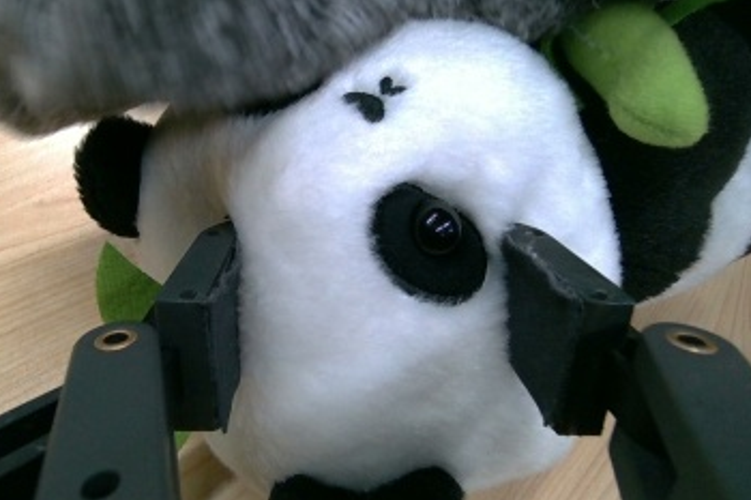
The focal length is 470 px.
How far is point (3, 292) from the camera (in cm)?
15.8
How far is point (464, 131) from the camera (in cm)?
8.1
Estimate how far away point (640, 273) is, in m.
0.098
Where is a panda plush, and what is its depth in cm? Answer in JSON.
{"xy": [404, 258], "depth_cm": 7.9}
